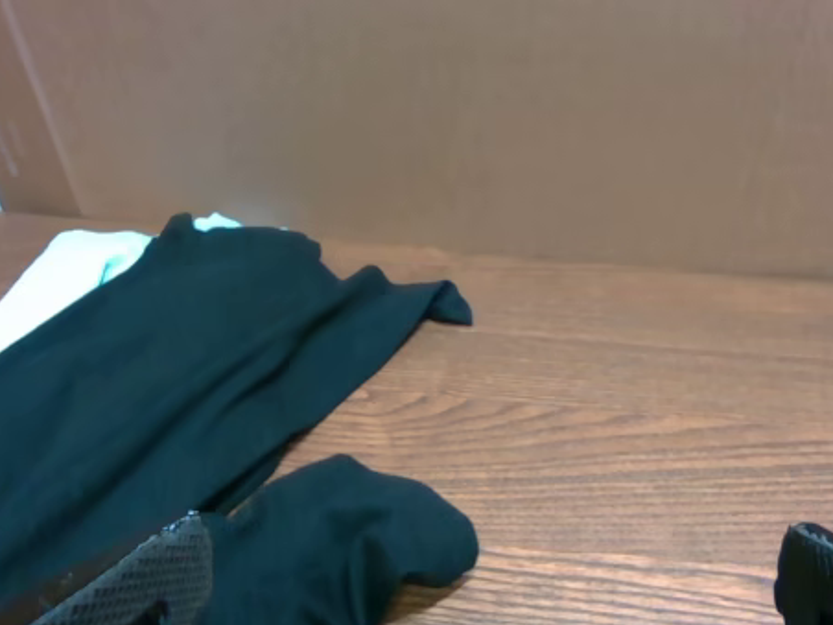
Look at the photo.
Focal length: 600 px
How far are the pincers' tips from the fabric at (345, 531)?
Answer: 0.193 meters
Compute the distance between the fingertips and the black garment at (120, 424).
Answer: 0.302 meters
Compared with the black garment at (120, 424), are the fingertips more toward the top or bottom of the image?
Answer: bottom
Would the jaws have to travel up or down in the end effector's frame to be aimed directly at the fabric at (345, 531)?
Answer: down
